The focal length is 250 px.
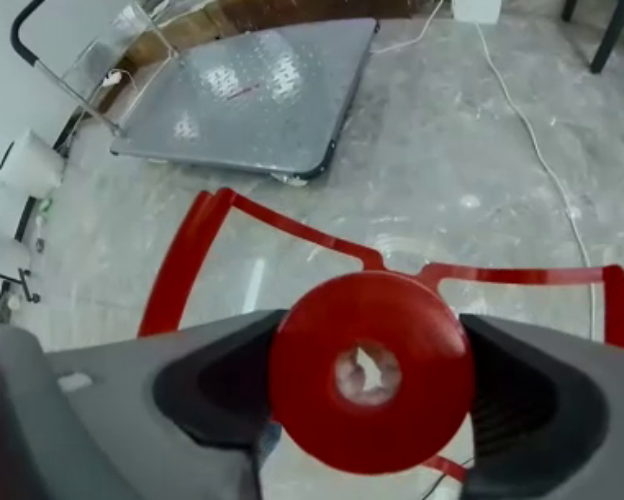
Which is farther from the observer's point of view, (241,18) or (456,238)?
(241,18)

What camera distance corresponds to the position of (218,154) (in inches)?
25.28

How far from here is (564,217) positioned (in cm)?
42.6

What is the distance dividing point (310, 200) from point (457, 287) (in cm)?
45.7

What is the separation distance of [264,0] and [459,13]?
987mm

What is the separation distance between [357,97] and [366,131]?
167 mm

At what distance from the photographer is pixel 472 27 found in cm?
63.3

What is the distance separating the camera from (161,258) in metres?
0.894

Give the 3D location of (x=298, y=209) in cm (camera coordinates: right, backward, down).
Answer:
(-4.0, -72.3, -11.7)

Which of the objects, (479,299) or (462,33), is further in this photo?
(462,33)

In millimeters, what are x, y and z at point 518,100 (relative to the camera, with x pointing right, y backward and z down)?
(651, -518, -460)

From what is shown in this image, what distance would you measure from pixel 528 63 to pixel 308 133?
889mm

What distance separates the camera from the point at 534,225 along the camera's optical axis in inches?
18.04

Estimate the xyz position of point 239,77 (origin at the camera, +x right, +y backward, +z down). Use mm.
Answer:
(-271, -714, -554)

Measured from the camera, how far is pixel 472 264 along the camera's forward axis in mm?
510

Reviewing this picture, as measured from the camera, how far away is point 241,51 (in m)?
0.775

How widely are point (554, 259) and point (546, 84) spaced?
0.642 meters

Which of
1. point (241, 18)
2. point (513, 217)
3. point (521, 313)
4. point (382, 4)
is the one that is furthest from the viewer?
point (241, 18)

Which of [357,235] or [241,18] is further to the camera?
[241,18]

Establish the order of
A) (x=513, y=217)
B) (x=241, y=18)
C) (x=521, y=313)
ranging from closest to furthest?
(x=521, y=313) → (x=513, y=217) → (x=241, y=18)

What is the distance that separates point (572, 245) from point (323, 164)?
0.652 m

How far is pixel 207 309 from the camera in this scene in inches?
30.23

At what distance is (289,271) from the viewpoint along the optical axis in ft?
2.264
